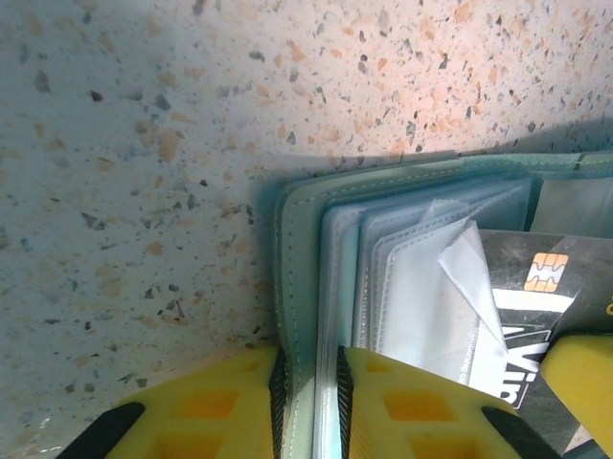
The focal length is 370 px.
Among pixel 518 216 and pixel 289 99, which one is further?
pixel 518 216

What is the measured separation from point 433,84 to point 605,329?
0.270 feet

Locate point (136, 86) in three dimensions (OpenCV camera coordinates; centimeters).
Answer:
(-2.8, -2.4, 6.1)

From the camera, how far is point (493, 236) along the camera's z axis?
9.2cm

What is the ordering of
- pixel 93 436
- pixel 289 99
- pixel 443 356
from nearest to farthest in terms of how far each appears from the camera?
pixel 93 436 → pixel 289 99 → pixel 443 356

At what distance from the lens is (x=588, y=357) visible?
0.096 metres

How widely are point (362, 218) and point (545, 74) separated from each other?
0.259ft

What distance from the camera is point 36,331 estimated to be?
66 mm

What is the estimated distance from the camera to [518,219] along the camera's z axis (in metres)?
0.108

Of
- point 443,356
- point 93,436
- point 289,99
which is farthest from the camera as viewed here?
point 443,356

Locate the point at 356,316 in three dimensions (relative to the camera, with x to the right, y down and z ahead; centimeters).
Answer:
(1.2, 2.1, 8.8)

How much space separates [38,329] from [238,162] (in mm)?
48

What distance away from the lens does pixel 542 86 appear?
112 mm

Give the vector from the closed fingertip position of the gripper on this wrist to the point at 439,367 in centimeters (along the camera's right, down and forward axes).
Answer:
(3.6, 0.5, 1.1)

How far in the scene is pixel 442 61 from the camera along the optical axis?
90mm

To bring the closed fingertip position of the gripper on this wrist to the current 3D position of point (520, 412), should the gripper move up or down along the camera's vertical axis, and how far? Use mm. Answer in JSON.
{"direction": "down", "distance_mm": 24}

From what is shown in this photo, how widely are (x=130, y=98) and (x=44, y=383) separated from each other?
5.6 centimetres

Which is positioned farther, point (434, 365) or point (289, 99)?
point (434, 365)

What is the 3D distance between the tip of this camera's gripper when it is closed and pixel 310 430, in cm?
1.7

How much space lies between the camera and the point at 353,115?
0.273 feet

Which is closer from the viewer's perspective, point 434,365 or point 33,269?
point 33,269

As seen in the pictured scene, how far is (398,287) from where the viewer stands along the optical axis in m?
0.089

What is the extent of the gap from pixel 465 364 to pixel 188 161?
0.305 feet

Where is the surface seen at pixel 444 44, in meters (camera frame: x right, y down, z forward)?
(0.033, -0.044, 0.089)

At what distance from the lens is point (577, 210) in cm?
11.9

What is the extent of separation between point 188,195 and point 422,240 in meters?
0.054

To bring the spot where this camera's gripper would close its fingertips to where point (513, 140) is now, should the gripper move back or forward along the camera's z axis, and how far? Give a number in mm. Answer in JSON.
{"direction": "forward", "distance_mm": 21}
